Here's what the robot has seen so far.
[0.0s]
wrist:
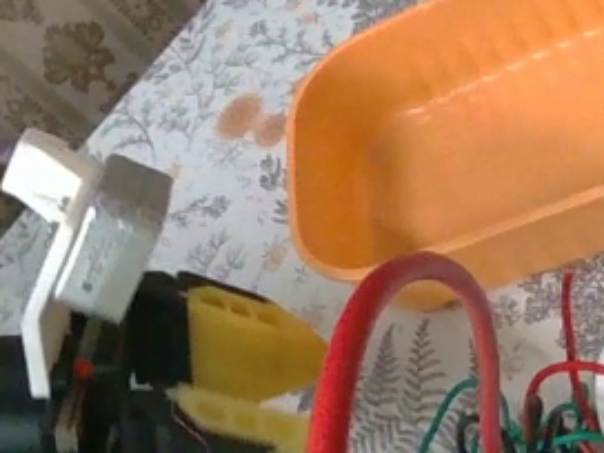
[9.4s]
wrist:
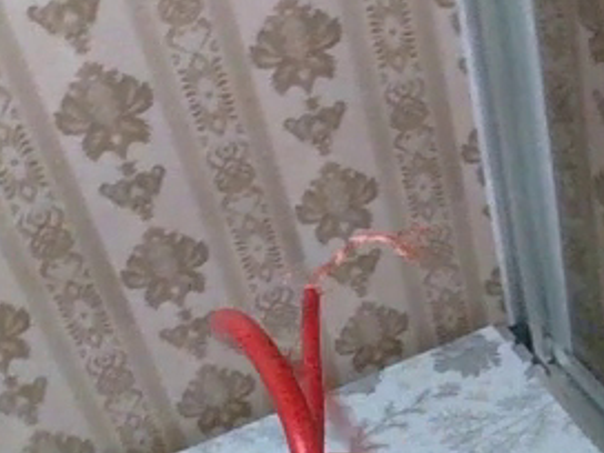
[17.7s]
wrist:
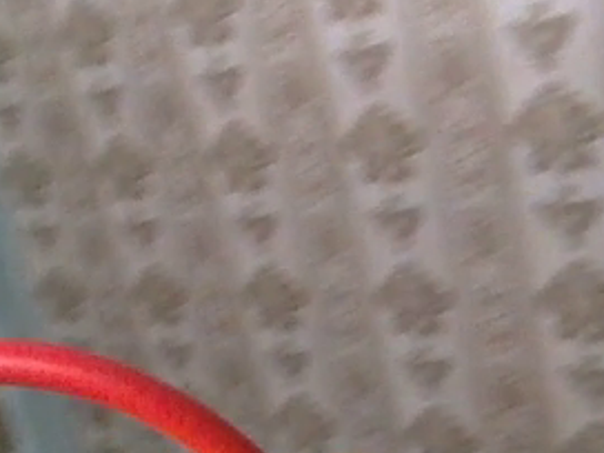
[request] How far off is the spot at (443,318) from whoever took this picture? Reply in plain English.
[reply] Maybe 723mm.
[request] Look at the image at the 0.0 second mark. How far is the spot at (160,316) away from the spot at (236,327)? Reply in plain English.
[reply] I get 29mm.
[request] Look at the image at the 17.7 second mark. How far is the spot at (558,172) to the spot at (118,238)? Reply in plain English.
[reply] The distance is about 453mm.
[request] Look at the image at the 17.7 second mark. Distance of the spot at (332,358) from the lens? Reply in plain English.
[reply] 798mm or so.
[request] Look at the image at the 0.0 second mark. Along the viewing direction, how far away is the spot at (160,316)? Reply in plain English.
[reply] Estimated at 331mm.
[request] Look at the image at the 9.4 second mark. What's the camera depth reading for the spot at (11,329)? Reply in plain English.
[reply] The spot at (11,329) sits about 649mm away.
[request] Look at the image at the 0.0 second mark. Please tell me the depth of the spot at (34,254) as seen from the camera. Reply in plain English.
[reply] Close to 678mm.
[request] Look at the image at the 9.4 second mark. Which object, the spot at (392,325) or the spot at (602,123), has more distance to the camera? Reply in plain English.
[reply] I think the spot at (392,325).
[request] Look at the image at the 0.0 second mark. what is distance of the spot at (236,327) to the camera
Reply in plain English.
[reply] 337mm, roughly.
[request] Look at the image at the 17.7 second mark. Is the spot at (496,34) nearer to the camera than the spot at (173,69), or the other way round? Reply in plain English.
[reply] The spot at (496,34) is closest.
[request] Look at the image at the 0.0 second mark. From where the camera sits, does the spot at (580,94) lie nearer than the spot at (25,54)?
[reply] Yep
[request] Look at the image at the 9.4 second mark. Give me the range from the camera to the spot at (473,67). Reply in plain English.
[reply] Looks like 651mm.
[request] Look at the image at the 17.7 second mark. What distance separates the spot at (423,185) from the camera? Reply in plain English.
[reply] Close to 689mm.
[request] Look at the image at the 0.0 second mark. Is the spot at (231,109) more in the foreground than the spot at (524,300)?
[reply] Nope
